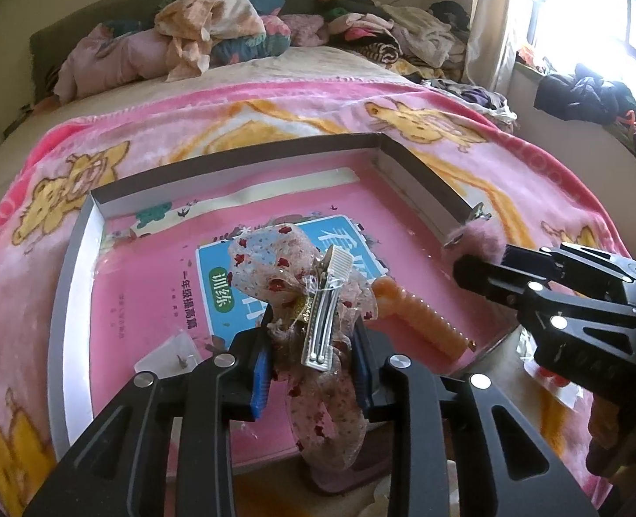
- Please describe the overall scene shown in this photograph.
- A shallow box with a pink interior rests on a pink patterned blanket spread over a bed, with a few small items in and around it. Two black grippers are visible in the foreground, one with a sheer bow and the other with a fuzzy pink ball. Piles of clothing and fabric lie in the background near a bright window.
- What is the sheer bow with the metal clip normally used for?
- Fastening or decorating hair.
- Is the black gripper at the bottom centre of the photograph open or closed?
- Partly closed, around the bow.
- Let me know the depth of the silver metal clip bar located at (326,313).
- 9.1 cm.
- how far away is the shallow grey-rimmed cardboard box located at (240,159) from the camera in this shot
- 22.5 cm.
